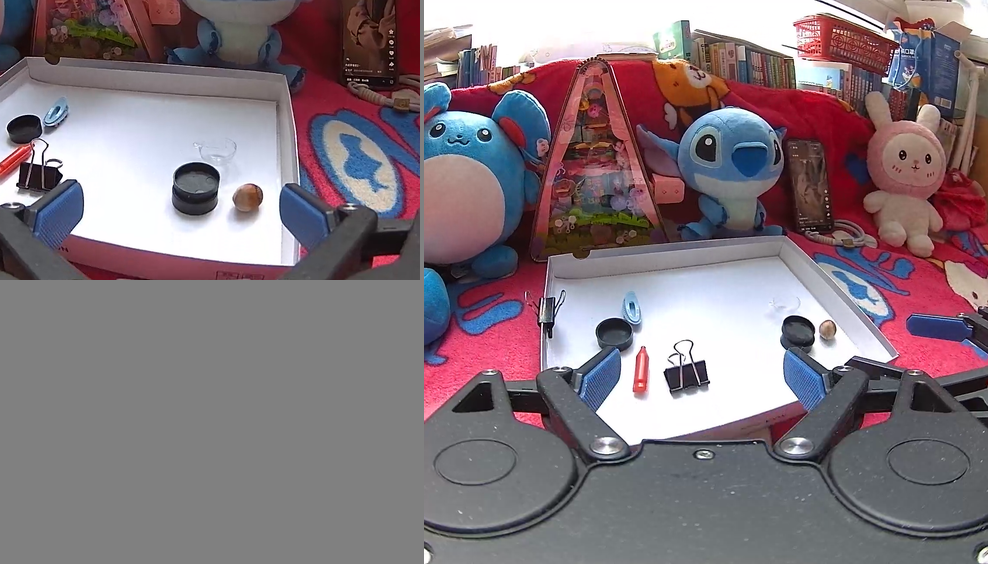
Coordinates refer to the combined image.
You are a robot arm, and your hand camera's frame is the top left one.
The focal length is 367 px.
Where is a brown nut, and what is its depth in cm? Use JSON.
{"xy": [247, 197], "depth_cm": 24.5}
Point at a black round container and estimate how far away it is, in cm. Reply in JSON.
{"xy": [195, 181], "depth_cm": 25.9}
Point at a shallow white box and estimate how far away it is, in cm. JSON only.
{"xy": [290, 138], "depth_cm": 28.2}
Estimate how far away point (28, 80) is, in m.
0.412
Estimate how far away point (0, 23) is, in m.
0.430
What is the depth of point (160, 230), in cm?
23.7
